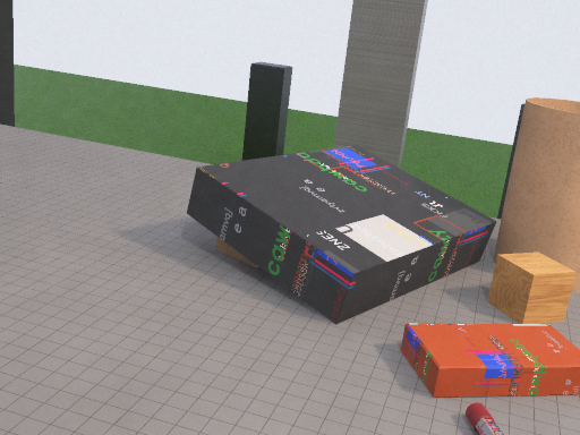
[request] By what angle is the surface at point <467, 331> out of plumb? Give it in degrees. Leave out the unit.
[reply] 90
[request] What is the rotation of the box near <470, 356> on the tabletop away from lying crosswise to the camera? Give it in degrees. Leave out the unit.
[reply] 12
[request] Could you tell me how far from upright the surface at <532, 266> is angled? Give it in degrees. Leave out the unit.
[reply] 89
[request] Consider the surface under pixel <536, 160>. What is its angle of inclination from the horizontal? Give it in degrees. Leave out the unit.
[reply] 90
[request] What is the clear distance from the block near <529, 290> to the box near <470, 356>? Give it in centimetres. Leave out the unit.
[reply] 2.8
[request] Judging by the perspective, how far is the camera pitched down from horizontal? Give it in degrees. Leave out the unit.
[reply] 18
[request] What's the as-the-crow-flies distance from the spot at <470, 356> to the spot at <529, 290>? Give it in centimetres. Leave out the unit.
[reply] 8.9
